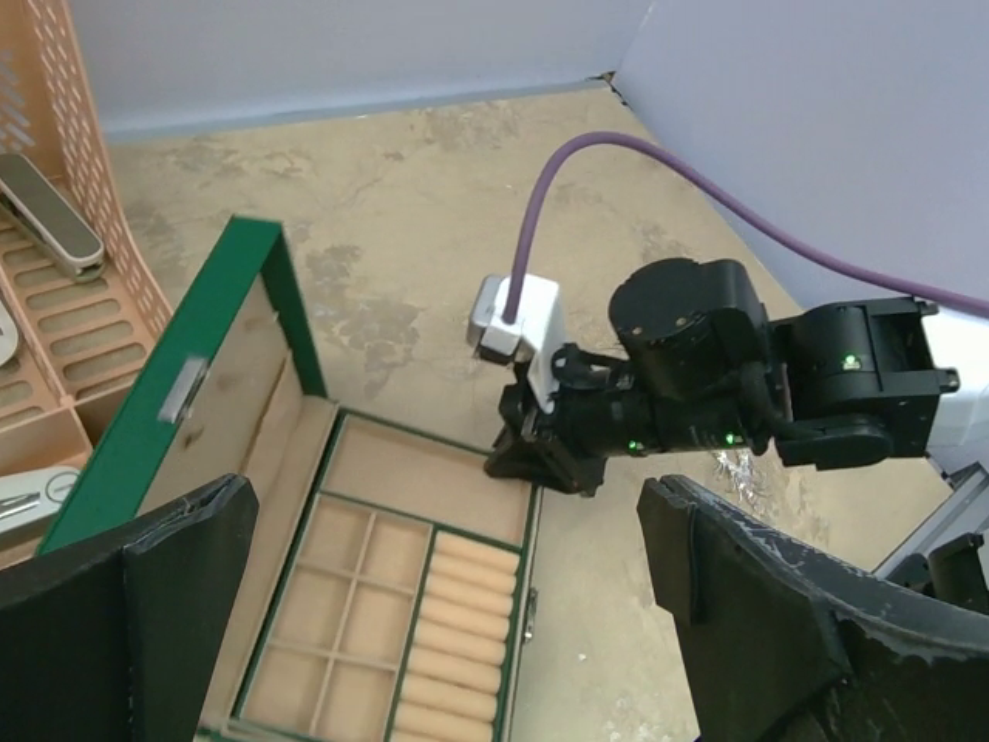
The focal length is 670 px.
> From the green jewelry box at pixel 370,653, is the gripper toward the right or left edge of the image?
Right
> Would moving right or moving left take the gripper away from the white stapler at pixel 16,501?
Right
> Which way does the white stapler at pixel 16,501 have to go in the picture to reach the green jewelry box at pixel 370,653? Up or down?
Down
